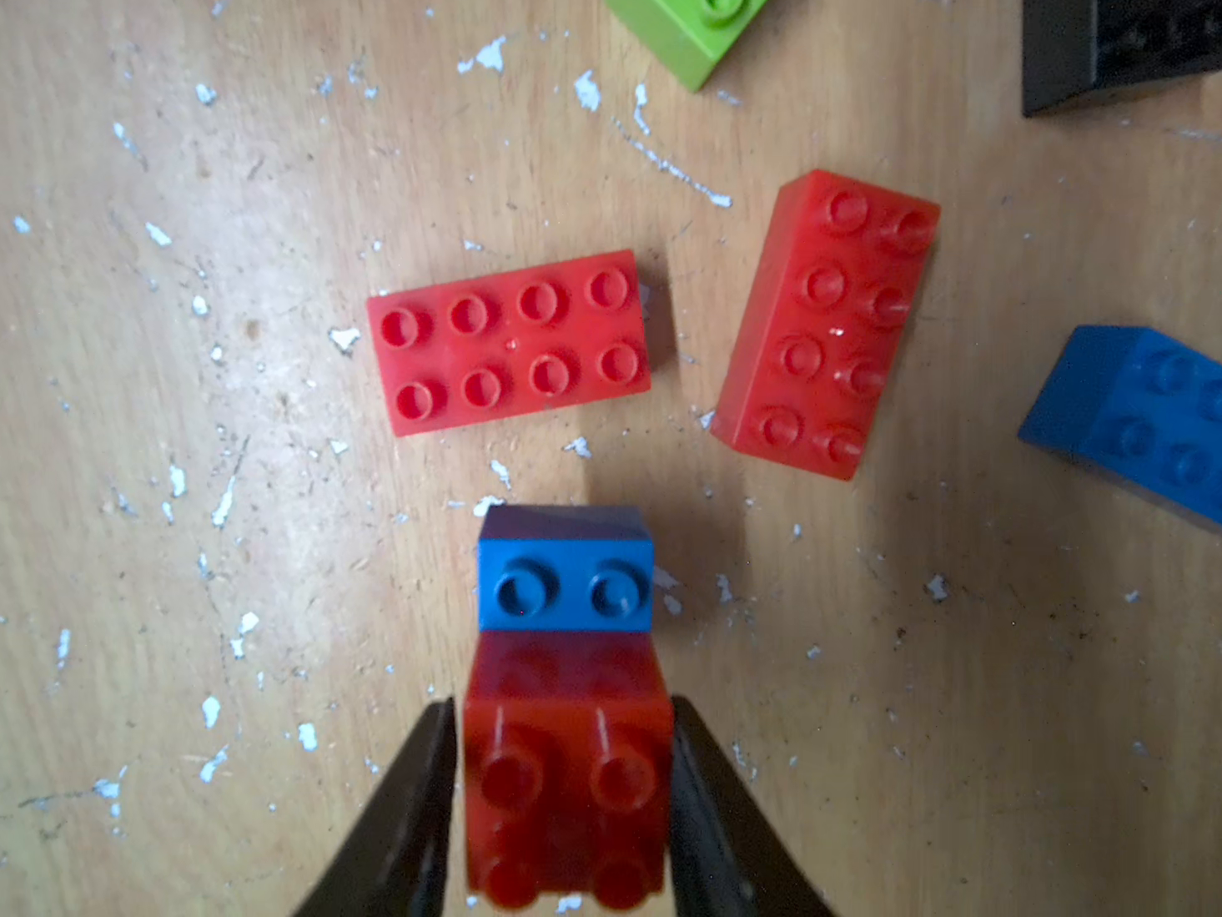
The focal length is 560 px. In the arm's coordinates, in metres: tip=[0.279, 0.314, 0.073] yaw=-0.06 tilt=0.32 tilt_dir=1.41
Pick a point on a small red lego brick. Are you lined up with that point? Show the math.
Small red lego brick: at (852, 234)
Spot straight below the gripper: (545, 732)
Offset right in the picture ~ 0.069 m
Offset up in the picture ~ 0.083 m
Picture right, in the arm's axes = (cos(yaw), sin(yaw)) = (cos(-0.06), sin(-0.06)) = (0.998, -0.060)
Picture up, in the arm's axes = (-sin(yaw), cos(yaw)) = (0.060, 0.998)
Move = offset right * picture right + offset up * picture up = 0.069 * (0.998, -0.060) + 0.083 * (0.060, 0.998) = (0.074, 0.079) m
New position = tip + move = (0.279, 0.314) + (0.074, 0.079) = (0.353, 0.393) m
Distance to move = sqrt(0.074**2 + 0.079**2) = 0.108 m
Lined up (within 0.02 m)? 0.108 >= 0.02, so no
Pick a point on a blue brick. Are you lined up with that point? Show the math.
Blue brick: at (1141, 407)
Spot straight below the gripper: (545, 732)
Offset right in the picture ~ 0.142 m
Offset up in the picture ~ 0.048 m
Picture right, in the arm's axes = (cos(yaw), sin(yaw)) = (cos(-0.06), sin(-0.06)) = (0.998, -0.060)
Picture up, in the arm's axes = (-sin(yaw), cos(yaw)) = (0.060, 0.998)
Move = offset right * picture right + offset up * picture up = 0.142 * (0.998, -0.060) + 0.048 * (0.060, 0.998) = (0.145, 0.039) m
New position = tip + move = (0.279, 0.314) + (0.145, 0.039) = (0.424, 0.353) m
Distance to move = sqrt(0.145**2 + 0.039**2) = 0.150 m
Lined up (within 0.02 m)? 0.150 >= 0.02, so no
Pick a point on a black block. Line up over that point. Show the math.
Black block: at (1135, 14)
Spot straight below the gripper: (545, 732)
Offset right in the picture ~ 0.126 m
Offset up in the picture ~ 0.127 m
Picture right, in the arm's axes = (cos(yaw), sin(yaw)) = (cos(-0.06), sin(-0.06)) = (0.998, -0.060)
Picture up, in the arm's axes = (-sin(yaw), cos(yaw)) = (0.060, 0.998)
Move = offset right * picture right + offset up * picture up = 0.126 * (0.998, -0.060) + 0.127 * (0.060, 0.998) = (0.133, 0.119) m
New position = tip + move = (0.279, 0.314) + (0.133, 0.119) = (0.412, 0.433) m
Distance to move = sqrt(0.133**2 + 0.119**2) = 0.178 m
Lined up before the move (within 0.02 m)? 0.178 >= 0.02, so no
